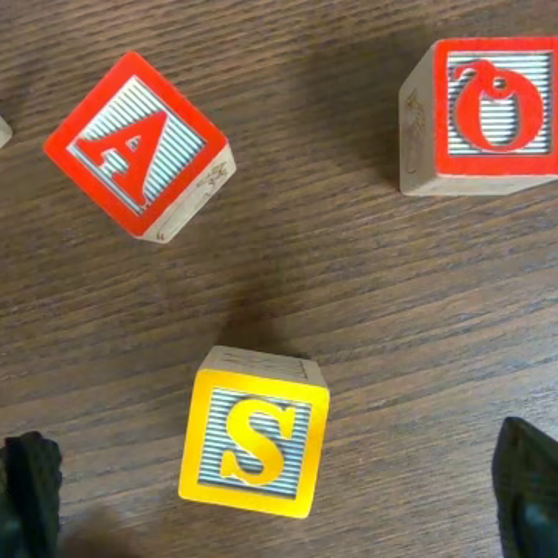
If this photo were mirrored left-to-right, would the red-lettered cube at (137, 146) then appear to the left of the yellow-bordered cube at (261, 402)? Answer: no
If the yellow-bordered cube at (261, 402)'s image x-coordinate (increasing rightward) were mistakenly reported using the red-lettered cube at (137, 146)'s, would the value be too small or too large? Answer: too small
